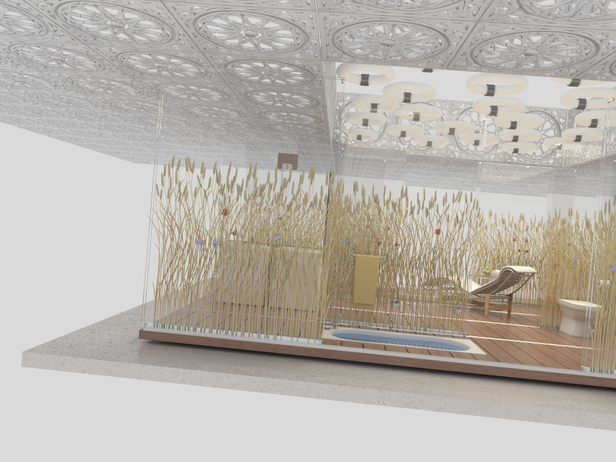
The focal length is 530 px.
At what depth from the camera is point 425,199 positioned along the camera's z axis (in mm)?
6353

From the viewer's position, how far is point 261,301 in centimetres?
522

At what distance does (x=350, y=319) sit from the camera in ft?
21.1

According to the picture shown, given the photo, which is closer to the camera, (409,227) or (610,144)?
(610,144)

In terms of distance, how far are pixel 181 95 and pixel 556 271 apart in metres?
5.57

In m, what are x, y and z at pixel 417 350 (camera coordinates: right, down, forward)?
(1.10, 1.20, 5.36)

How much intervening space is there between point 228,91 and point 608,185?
3.73 metres

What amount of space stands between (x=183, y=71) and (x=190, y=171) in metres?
0.98

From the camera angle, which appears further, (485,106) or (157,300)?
(485,106)

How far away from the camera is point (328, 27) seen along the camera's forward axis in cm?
439

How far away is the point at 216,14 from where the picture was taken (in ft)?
14.2

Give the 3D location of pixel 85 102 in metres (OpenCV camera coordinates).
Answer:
(-3.59, -2.07, 8.60)

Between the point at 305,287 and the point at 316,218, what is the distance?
68cm

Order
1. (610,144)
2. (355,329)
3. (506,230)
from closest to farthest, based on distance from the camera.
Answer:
(610,144) → (355,329) → (506,230)

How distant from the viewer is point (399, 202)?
20.9 ft

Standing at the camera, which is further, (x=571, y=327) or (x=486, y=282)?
(x=486, y=282)

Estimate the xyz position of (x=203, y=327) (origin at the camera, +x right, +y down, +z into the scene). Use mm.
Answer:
(-1034, 951, 5256)

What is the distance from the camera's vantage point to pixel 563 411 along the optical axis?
4398 mm

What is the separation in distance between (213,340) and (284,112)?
235 centimetres

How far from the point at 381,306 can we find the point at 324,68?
285 cm

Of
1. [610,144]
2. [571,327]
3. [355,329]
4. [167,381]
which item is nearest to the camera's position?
[167,381]

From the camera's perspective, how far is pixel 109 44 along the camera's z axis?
5362 millimetres

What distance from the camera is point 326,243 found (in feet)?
17.0
